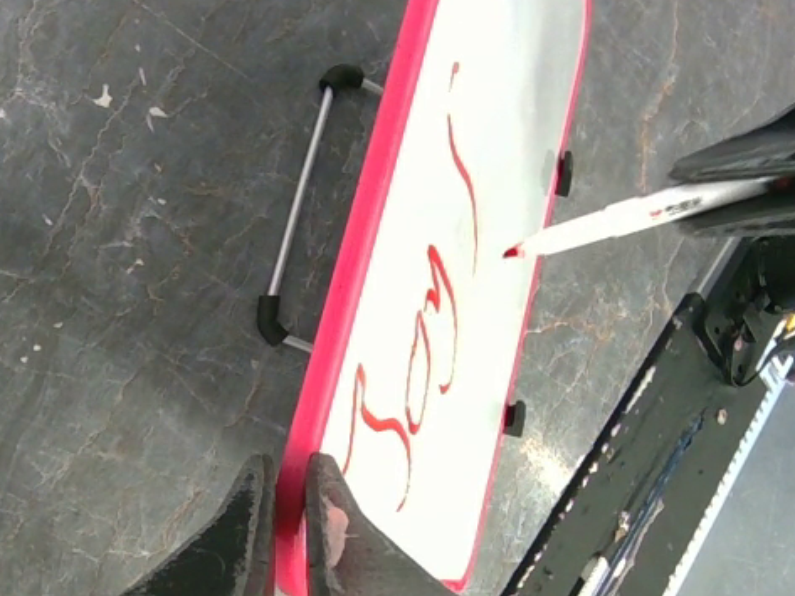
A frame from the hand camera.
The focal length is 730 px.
1. How far ahead, along the approach direction, is the board located at (476, 143) from the gripper fingers?
0.118 m
2. Does the marker located at (627, 222) sit on the left-hand side of the gripper in this picture?
No
3. Does the board located at (476, 143) lie on the left-hand or right-hand side of the gripper?
Right
4. Estimate how much forward motion is left before the fingertips draw even with the marker located at (627, 222).
0.087 m
